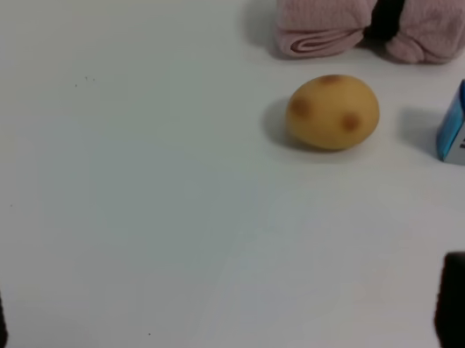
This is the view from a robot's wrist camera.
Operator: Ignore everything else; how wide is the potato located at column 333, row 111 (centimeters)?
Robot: Best guess: 7.4 centimeters.
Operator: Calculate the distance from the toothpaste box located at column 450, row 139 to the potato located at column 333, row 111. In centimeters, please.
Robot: approx 9.7 centimeters
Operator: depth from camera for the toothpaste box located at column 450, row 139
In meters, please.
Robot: The toothpaste box located at column 450, row 139 sits about 0.434 meters away.
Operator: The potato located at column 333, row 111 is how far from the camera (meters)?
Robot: Estimated at 0.431 meters.
